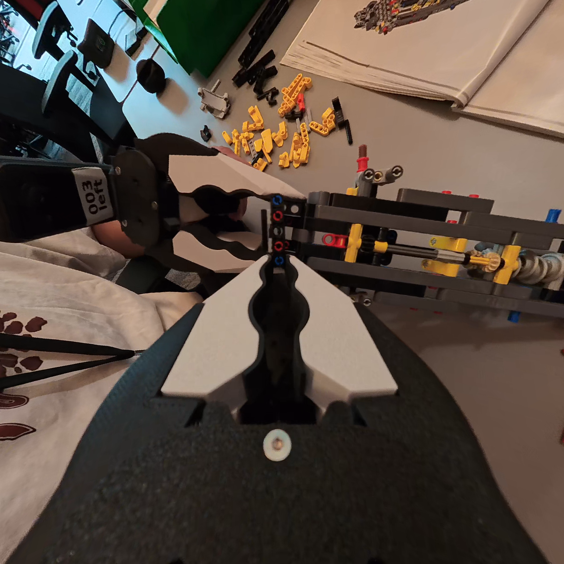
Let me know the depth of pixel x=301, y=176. 29.8 cm.
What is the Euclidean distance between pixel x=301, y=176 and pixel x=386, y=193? 10.7 cm.
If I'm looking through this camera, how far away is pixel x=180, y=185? 16.6 cm.
